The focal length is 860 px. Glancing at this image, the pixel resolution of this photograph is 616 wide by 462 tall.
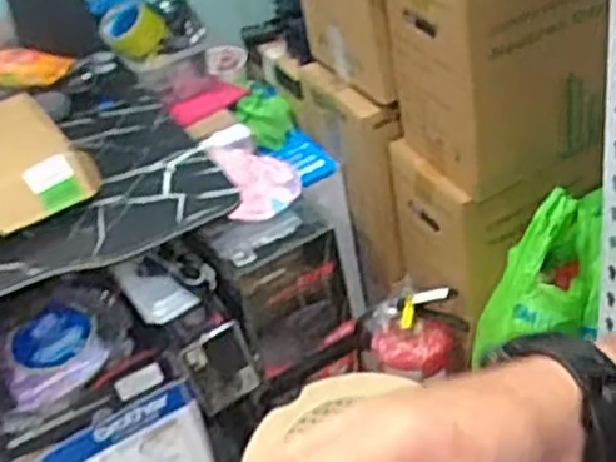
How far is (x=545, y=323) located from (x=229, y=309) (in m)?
0.471

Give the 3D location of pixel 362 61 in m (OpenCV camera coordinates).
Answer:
(0.086, -0.267, 1.348)

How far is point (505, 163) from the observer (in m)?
1.243

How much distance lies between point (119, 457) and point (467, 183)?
0.683 metres

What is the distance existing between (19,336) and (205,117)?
0.482 m

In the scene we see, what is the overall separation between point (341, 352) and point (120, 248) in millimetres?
446

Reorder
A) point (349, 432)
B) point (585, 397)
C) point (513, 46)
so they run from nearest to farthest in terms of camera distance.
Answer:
point (349, 432), point (585, 397), point (513, 46)

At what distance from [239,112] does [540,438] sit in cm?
138.6

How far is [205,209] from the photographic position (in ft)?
3.946

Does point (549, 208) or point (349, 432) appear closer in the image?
point (349, 432)

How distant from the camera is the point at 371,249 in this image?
5.128ft

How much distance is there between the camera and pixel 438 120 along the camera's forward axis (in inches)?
50.08

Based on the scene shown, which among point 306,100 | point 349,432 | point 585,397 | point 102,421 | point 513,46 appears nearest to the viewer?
point 349,432

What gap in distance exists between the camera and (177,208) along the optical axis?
121.5 centimetres

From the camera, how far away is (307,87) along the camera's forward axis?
1.561 meters

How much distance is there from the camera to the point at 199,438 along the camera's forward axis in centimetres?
146.2

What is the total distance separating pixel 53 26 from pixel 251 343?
68.0cm

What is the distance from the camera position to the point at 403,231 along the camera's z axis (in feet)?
4.876

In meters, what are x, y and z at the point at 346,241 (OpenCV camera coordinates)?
(0.071, 0.017, 1.563)

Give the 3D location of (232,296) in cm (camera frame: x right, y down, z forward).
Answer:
(-10.9, 9.5, 132.9)

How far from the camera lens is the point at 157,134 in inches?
54.33

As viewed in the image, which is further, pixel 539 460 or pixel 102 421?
pixel 102 421

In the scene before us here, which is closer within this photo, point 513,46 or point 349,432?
point 349,432
